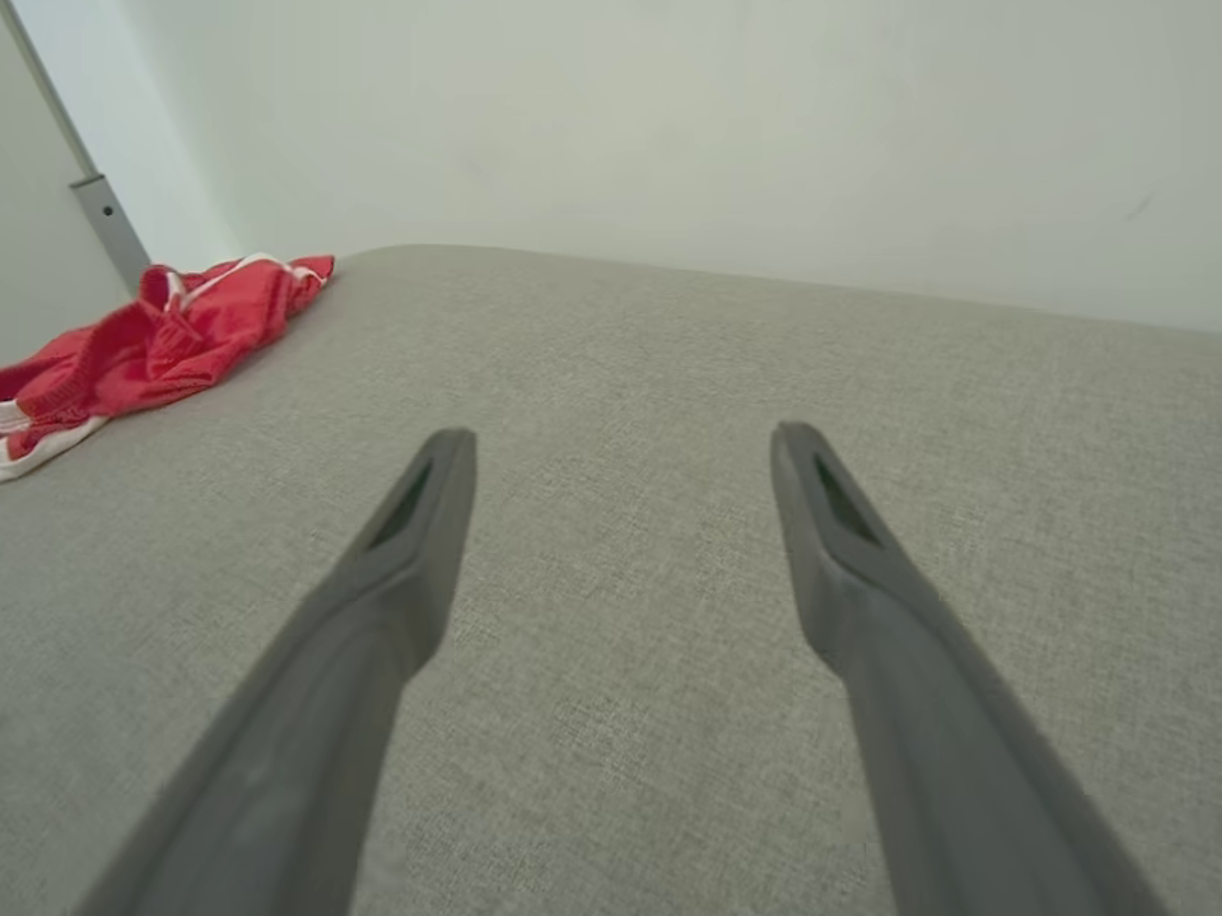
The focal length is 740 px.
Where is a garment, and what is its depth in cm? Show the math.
Location: (135, 358)
Edge pixels: (106, 314), (166, 406)
Span in the image = sqrt((166 - 106)^2 + (406 - 314)^2) = 110 px
Physical span: about 6.5 cm
Distance from the camera = focal length * physical span / span in the image = 740 * 6.5 / 110 = 43.7 cm
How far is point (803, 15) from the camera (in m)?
0.503
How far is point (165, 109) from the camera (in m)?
1.014
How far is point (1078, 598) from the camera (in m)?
0.209
